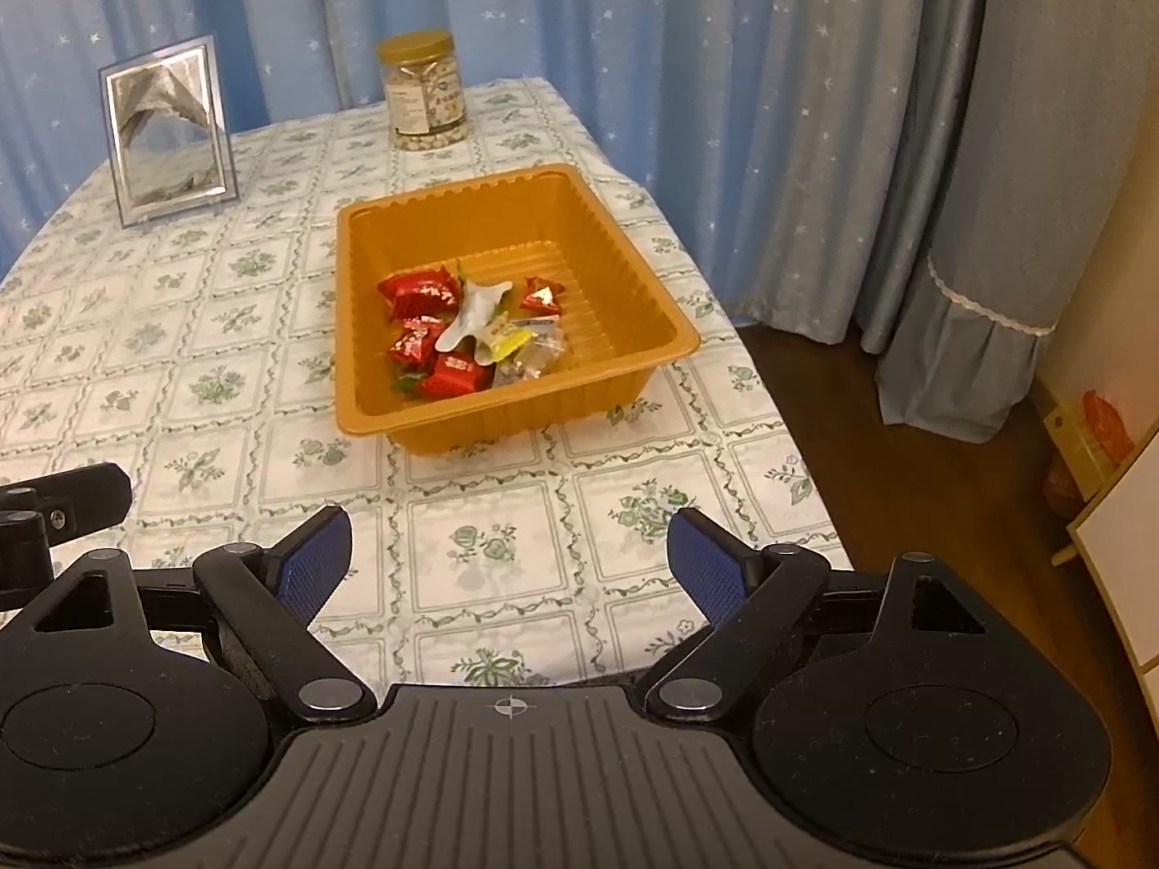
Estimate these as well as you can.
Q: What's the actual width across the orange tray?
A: 8.5 inches
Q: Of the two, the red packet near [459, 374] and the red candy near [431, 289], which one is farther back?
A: the red candy
